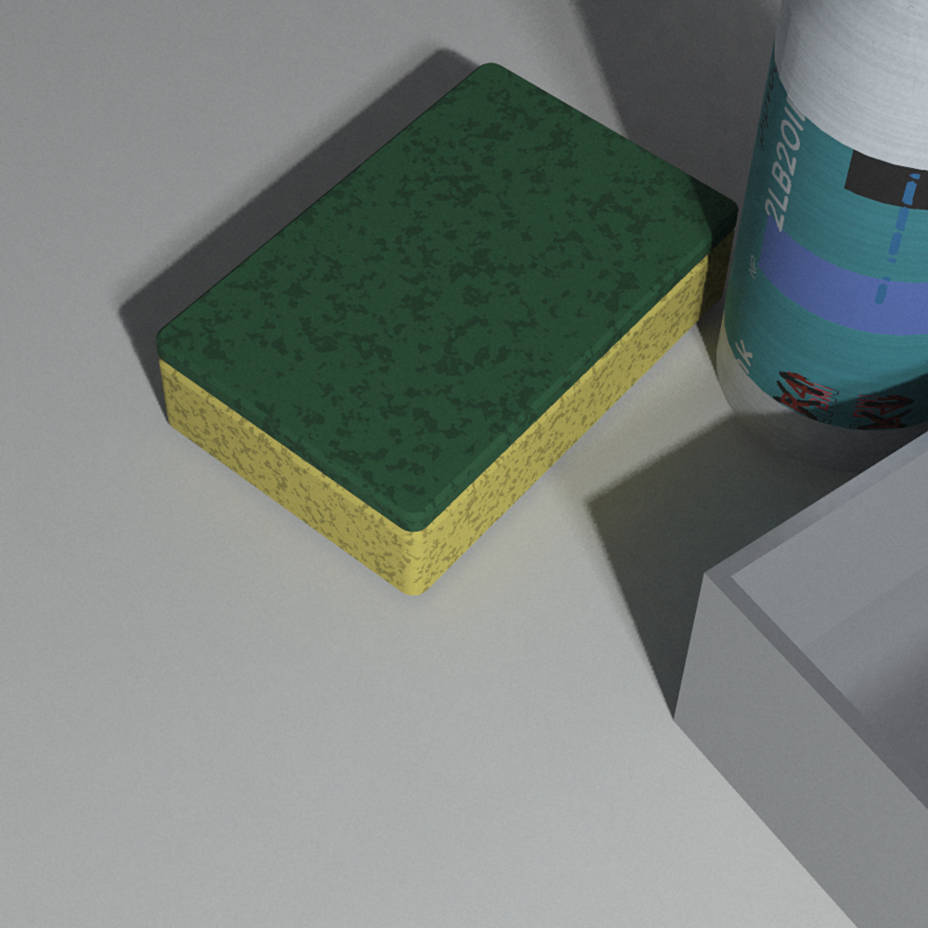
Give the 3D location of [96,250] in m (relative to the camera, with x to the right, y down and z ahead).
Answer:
(-0.084, -0.049, 0.470)

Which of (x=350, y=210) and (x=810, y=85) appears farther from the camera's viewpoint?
(x=350, y=210)

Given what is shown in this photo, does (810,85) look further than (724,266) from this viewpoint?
No

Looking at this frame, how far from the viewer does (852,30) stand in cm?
35.4

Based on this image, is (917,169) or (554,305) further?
(554,305)

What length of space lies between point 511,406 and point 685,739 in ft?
0.241

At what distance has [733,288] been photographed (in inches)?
16.89

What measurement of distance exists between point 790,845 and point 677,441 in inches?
3.81

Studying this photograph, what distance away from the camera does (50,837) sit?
38.3 cm

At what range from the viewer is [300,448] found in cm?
40.3

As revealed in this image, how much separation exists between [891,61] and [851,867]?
0.141m

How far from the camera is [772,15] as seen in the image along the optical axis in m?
0.522

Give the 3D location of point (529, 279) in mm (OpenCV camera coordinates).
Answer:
(14, -38, 428)

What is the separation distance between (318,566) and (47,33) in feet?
0.572

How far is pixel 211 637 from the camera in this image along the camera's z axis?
1.344 feet

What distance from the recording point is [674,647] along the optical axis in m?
0.411

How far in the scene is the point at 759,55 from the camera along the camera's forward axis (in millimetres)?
513
